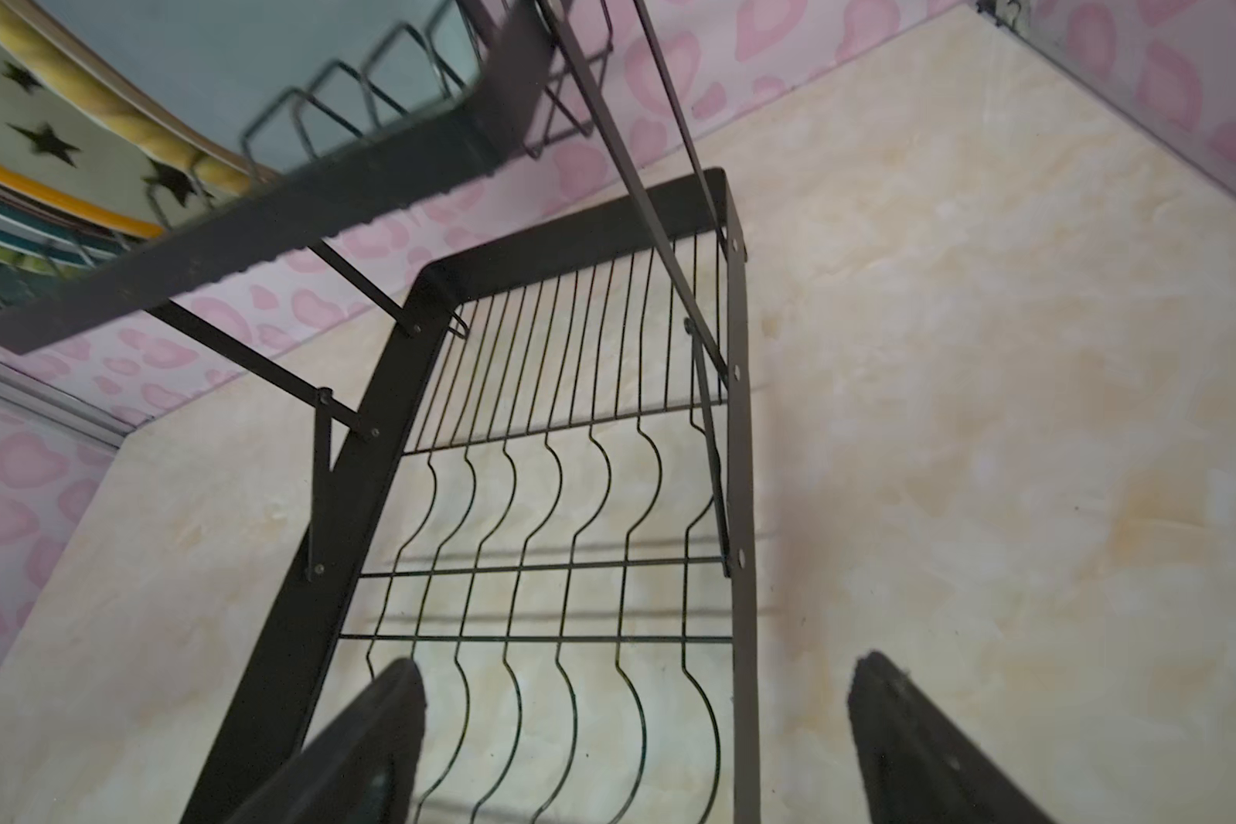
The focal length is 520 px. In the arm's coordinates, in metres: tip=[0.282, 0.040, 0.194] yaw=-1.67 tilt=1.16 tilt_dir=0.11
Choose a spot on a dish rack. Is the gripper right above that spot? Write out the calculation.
Dish rack: pixel (529, 540)
Going straight down, the gripper lands at: (803, 753)
Offset right in the image ≈ -0.149 m
Offset up in the image ≈ 0.112 m
Image right, in the arm's axes = (cos(yaw), sin(yaw)) = (cos(-1.67), sin(-1.67)) = (-0.099, -0.995)
Image up, in the arm's axes = (-sin(yaw), cos(yaw)) = (0.995, -0.099)
Move = offset right × image right + offset up × image up = -0.149 × (-0.099, -0.995) + 0.112 × (0.995, -0.099) = (0.126, 0.137) m
New position = tip + move = (0.282, 0.040) + (0.126, 0.137) = (0.408, 0.177) m
Length of the move = √(0.126² + 0.137²) = 0.186 m
Lined up (within 0.02 m)? 0.186 ≥ 0.02, so no
